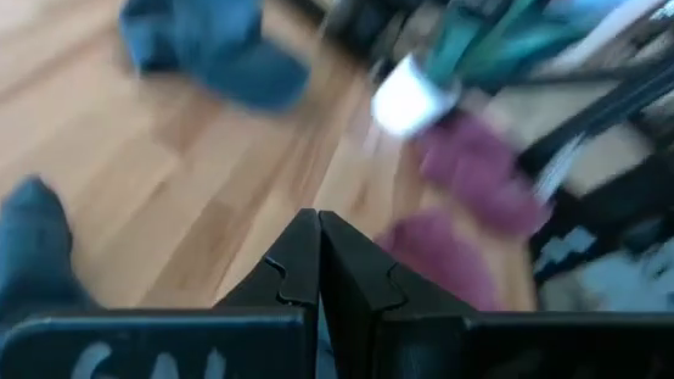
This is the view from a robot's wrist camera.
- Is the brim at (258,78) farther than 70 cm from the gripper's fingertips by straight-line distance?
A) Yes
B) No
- B) No
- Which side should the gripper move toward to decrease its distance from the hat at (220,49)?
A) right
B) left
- B) left
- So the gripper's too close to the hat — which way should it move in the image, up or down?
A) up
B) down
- B) down
